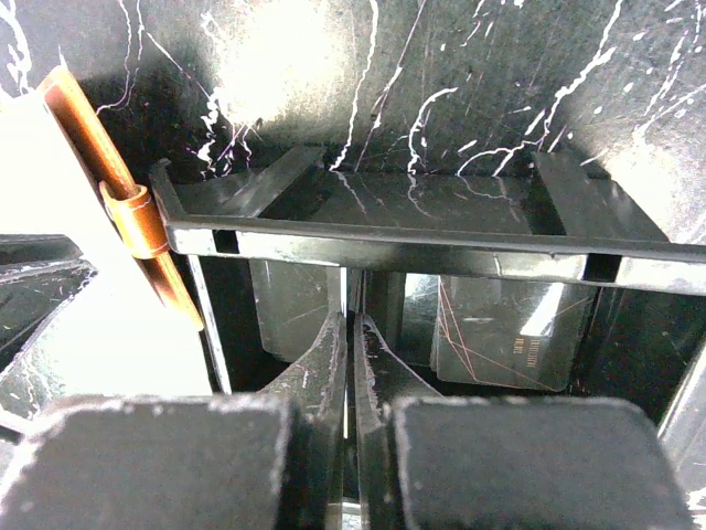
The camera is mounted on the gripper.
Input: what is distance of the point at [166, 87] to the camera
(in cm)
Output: About 17.6 cm.
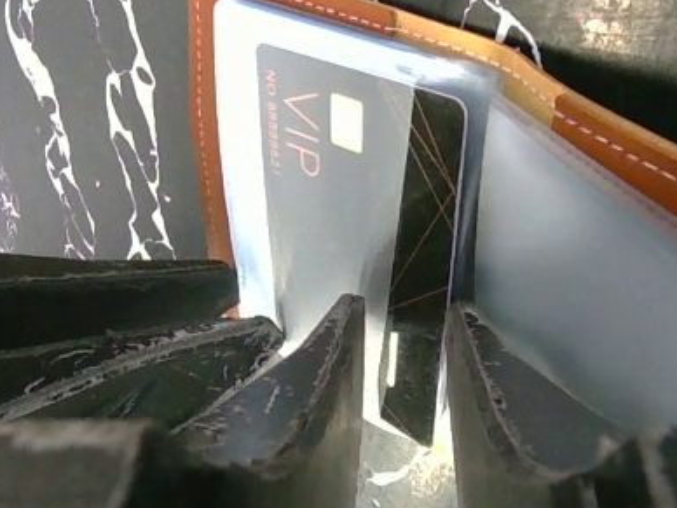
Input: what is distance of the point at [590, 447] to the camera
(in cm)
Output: About 7.0 cm.
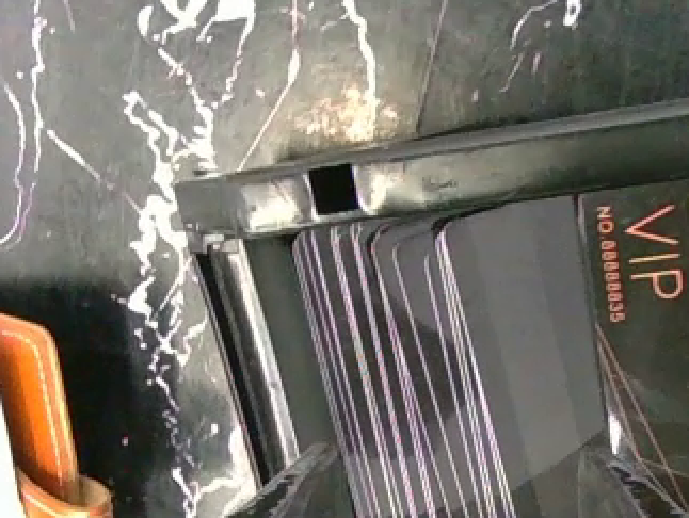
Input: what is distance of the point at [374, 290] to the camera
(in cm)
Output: About 17.7 cm.
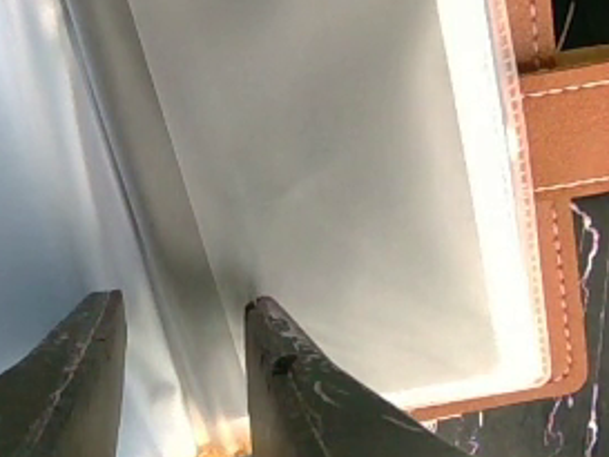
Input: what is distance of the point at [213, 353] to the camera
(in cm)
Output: About 15.5 cm.
